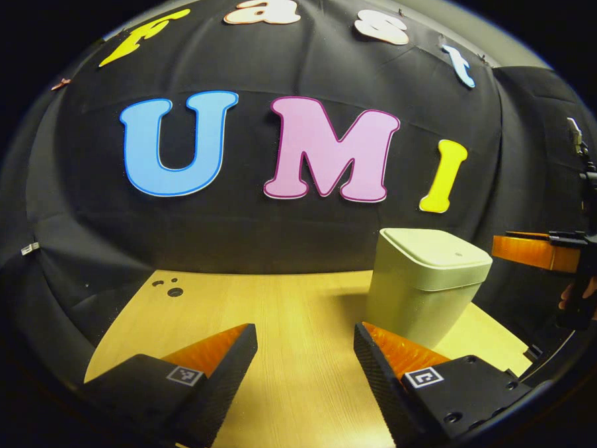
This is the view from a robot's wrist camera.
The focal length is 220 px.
1. Give me the depth of the spot at pixel column 458, row 256. (Unit: m)
0.286 m
2. What's the camera depth reading for the light wooden tabletop at column 302, row 385? (Unit: m)
0.290 m
3. The spot at pixel column 461, row 161 and the spot at pixel column 145, row 156: which one is nearer to the camera?
the spot at pixel column 145, row 156
4. How far back from the lens is the spot at pixel column 404, row 88? (Unit: m)
0.454 m
5. Please give distance of the spot at pixel column 310, row 388 from the light wooden tabletop at column 302, row 385. (Unit: m)
0.017 m
6. In this picture, how far from the camera is the spot at pixel column 310, row 388? (Unit: m)
0.281 m
7. How far from the camera would you say the spot at pixel column 241, row 221 is? (Unit: m)
0.560 m
8. How far does the spot at pixel column 356, row 124 lie from the point of view of this shot? (Unit: m)
0.490 m
